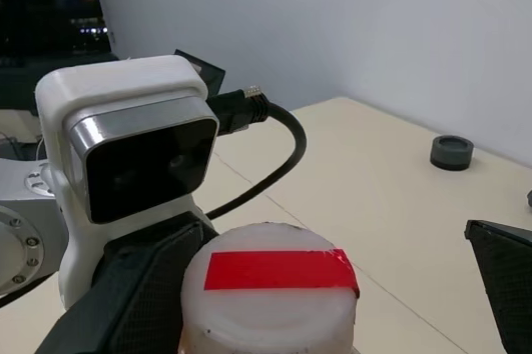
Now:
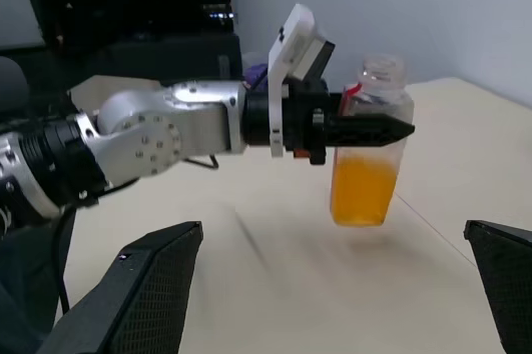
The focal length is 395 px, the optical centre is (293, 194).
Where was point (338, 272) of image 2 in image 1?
hidden
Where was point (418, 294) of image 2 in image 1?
hidden
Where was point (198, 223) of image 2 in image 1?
on the gripper
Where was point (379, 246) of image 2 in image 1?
hidden
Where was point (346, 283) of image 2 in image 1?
hidden
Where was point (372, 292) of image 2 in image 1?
hidden
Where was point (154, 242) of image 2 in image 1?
on the gripper
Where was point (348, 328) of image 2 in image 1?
out of view
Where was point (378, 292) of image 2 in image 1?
hidden
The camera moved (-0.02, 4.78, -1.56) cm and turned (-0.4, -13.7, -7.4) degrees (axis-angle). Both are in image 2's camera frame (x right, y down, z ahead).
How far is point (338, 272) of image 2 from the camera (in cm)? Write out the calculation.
In image 1: hidden, so can't triangulate
Depth ≈ 34.7 cm
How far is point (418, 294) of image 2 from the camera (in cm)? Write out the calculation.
In image 1: hidden, so can't triangulate
Depth ≈ 32.4 cm
